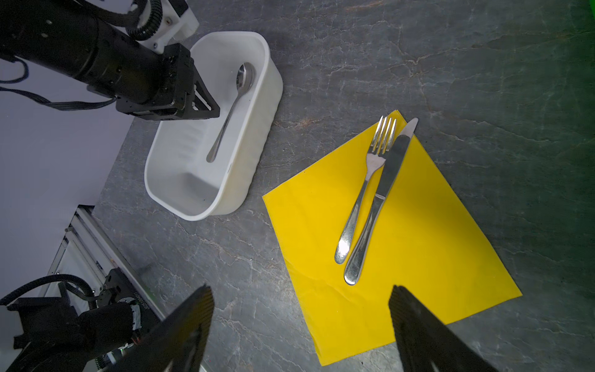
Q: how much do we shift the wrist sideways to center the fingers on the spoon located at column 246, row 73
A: Left 82 mm
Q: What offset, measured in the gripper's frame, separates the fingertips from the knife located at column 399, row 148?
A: Right 116 mm, up 10 mm, forward 165 mm
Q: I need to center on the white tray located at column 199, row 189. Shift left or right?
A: Left
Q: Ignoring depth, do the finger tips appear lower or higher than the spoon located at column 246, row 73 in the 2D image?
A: Lower
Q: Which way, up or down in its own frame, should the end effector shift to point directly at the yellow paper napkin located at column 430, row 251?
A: Down
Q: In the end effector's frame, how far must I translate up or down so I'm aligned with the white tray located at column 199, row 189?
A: Down 83 mm
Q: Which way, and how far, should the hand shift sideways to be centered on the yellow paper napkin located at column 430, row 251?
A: Right 132 mm
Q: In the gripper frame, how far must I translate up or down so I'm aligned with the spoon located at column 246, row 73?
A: Up 79 mm
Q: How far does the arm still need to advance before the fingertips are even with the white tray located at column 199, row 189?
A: 244 mm
